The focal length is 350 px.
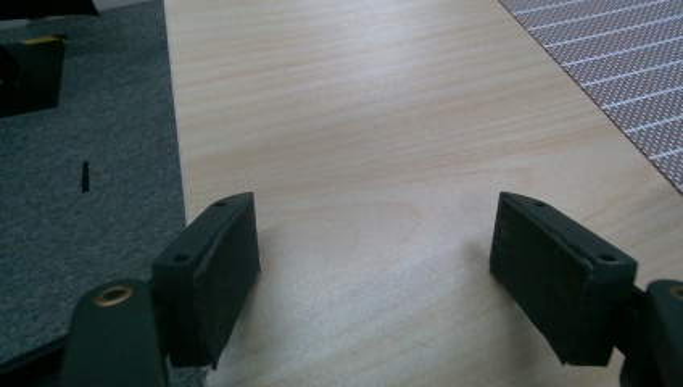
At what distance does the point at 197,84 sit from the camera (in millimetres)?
143

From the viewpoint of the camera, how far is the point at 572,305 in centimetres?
6.5

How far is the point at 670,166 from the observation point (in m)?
0.123

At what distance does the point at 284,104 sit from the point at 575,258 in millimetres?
109

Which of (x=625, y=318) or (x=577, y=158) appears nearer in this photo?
(x=625, y=318)

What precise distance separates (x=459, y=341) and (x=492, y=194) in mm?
49

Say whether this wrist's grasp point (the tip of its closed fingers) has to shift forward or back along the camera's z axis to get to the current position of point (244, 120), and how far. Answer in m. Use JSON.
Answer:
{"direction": "forward", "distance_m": 0.020}

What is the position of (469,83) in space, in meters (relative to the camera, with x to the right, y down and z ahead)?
(0.053, -0.046, 0.143)

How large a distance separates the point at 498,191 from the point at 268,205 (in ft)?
0.254

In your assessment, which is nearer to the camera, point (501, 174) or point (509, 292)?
point (509, 292)

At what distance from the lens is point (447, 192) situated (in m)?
0.118

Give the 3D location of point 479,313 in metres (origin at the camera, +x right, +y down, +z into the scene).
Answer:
(0.039, 0.034, 0.098)

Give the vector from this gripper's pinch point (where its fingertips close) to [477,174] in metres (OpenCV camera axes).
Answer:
(0.038, -0.014, 0.008)

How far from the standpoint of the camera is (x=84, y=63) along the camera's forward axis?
1137mm

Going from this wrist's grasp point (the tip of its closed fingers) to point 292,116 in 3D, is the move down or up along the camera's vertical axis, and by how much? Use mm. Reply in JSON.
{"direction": "up", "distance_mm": 37}

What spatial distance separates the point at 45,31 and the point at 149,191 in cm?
84.2

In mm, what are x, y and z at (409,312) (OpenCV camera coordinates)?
(19, 33, 98)

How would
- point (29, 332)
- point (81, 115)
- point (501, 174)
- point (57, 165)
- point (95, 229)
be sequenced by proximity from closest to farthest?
point (501, 174), point (29, 332), point (95, 229), point (57, 165), point (81, 115)

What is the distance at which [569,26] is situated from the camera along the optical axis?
16.2 cm

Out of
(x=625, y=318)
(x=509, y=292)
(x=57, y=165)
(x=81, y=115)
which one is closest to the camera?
(x=625, y=318)

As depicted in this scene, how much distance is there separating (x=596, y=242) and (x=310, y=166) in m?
0.084

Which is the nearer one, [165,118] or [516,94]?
[516,94]

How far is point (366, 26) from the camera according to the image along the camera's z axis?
0.161m

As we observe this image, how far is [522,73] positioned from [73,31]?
1564 millimetres

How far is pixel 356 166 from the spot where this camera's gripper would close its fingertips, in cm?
2.0

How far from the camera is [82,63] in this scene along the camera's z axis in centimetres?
113.7

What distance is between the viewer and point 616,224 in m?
0.112
